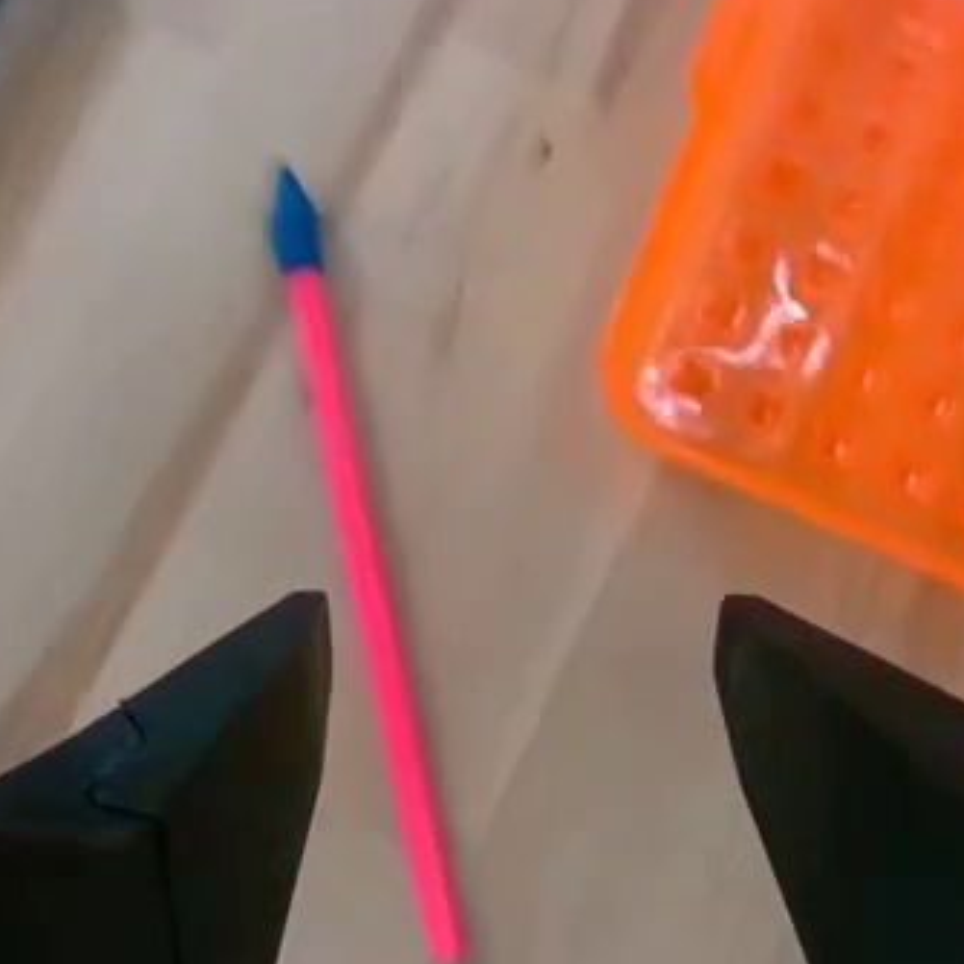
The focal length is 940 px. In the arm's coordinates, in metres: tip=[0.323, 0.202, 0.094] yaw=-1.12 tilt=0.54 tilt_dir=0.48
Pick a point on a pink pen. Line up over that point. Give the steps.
Pink pen: at (367, 596)
Where the gripper would land: (511, 654)
Offset right in the picture: about -0.030 m
Offset up in the picture: about 0.012 m
Picture right, in the arm's axes = (cos(yaw), sin(yaw)) = (cos(-1.12), sin(-1.12)) = (0.436, -0.900)
Picture up, in the arm's axes = (-sin(yaw), cos(yaw)) = (0.900, 0.436)
Move = offset right * picture right + offset up * picture up = -0.030 * (0.436, -0.900) + 0.012 * (0.900, 0.436) = (-0.002, 0.032) m
New position = tip + move = (0.323, 0.202) + (-0.002, 0.032) = (0.321, 0.234) m
Length of the move = sqrt((-0.002)^2 + 0.032^2) = 0.032 m
Already lined up (within 0.02 m)? 0.032 >= 0.02, so no
